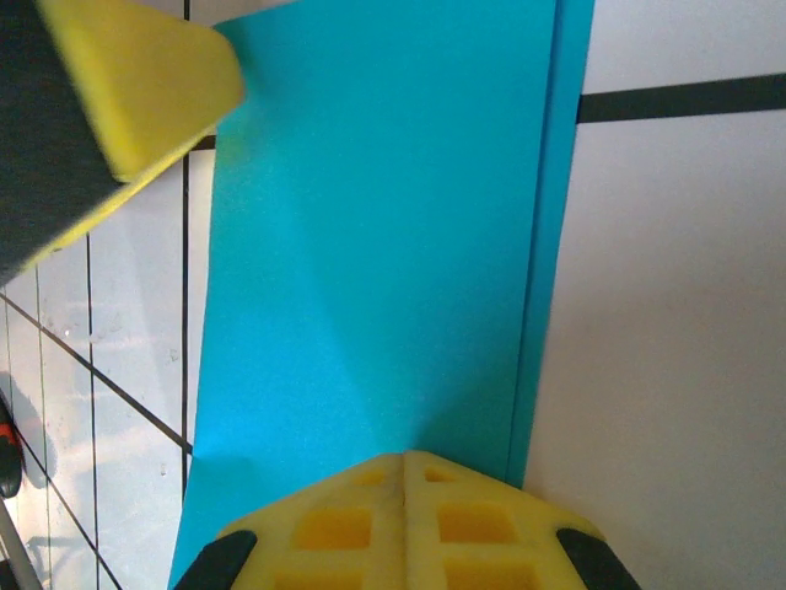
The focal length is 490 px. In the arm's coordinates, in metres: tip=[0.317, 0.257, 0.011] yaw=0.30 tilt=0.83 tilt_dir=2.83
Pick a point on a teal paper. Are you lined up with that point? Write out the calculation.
Teal paper: pixel (377, 165)
Where the gripper would land if lowered straight down: (415, 473)
Gap right in the image ≈ -0.005 m
Gap up in the image ≈ 0.061 m
Image right, in the arm's axes = (cos(yaw), sin(yaw)) = (cos(0.30), sin(0.30)) = (0.955, 0.296)
Image up, in the arm's axes = (-sin(yaw), cos(yaw)) = (-0.296, 0.955)
Move = gap right × image right + gap up × image up = -0.005 × (0.955, 0.296) + 0.061 × (-0.296, 0.955) = (-0.023, 0.057) m
Target = tip + move = (0.317, 0.257) + (-0.023, 0.057) = (0.294, 0.314) m
Length of the move = √((-0.023)² + 0.057²) = 0.061 m
Lined up (within 0.02 m)? 0.061 ≥ 0.02, so no
